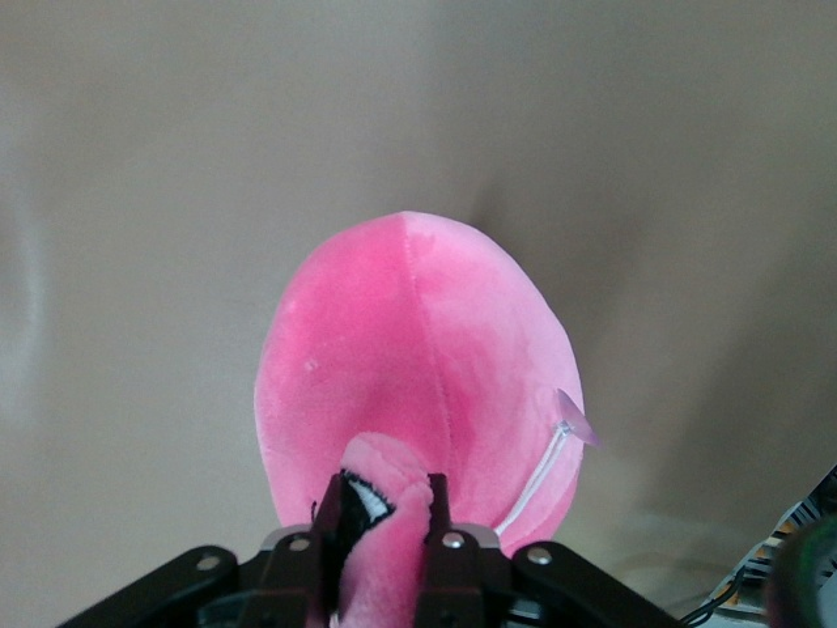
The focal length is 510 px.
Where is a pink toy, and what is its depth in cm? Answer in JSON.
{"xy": [416, 356], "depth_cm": 17.5}
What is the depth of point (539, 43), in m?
0.47
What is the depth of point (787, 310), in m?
0.62
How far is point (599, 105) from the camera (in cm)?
49.7
